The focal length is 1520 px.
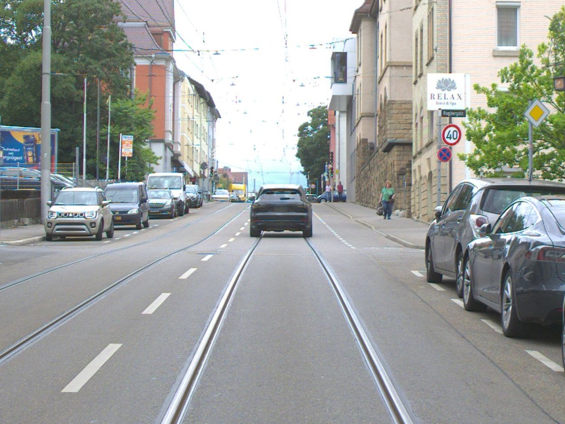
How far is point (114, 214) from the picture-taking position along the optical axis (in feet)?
146

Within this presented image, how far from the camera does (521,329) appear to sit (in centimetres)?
1494

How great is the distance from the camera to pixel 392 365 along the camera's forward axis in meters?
12.4

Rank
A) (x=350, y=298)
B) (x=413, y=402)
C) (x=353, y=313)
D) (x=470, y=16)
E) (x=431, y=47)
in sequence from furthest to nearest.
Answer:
(x=431, y=47)
(x=470, y=16)
(x=350, y=298)
(x=353, y=313)
(x=413, y=402)

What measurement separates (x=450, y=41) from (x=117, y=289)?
38.6 m

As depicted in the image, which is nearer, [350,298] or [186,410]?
[186,410]

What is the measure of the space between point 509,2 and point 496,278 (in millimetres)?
41244

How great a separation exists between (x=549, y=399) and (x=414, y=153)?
6646cm

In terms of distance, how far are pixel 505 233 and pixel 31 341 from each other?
19.2 feet

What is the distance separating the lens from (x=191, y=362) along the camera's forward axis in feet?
41.2

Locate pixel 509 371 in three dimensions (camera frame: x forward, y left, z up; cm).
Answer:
(1231, -185, -129)

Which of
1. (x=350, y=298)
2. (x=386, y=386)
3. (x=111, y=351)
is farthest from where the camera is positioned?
(x=350, y=298)

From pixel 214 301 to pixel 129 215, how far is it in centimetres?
3634

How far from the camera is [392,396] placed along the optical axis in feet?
35.3

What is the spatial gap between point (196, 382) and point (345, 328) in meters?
4.42

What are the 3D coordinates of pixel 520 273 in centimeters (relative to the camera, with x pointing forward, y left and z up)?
(1537, -242, -62)

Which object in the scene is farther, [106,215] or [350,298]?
[106,215]

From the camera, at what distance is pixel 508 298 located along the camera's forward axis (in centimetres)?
1604

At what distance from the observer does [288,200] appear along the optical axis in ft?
156

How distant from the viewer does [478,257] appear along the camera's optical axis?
18178 millimetres

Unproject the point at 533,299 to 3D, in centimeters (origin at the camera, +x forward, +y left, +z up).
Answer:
(1432, -237, -82)

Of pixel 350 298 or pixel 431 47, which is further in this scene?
pixel 431 47

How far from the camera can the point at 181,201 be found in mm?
73124
